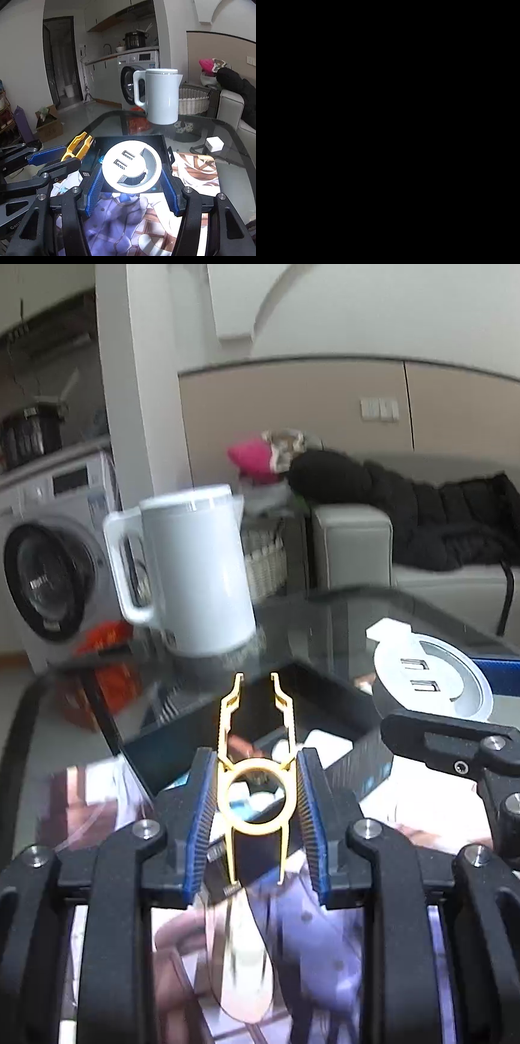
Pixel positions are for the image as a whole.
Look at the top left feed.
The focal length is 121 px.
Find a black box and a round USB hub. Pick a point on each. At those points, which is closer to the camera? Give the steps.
Black box: at (157, 142), depth ≈ 28.6 cm
Round USB hub: at (131, 166), depth ≈ 11.1 cm
Depths: 11.1 < 28.6
Answer: round USB hub
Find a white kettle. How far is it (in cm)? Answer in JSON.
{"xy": [162, 96], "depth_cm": 43.3}
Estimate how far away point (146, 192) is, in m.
0.24
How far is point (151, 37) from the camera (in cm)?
120.4
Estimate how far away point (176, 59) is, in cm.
102.6
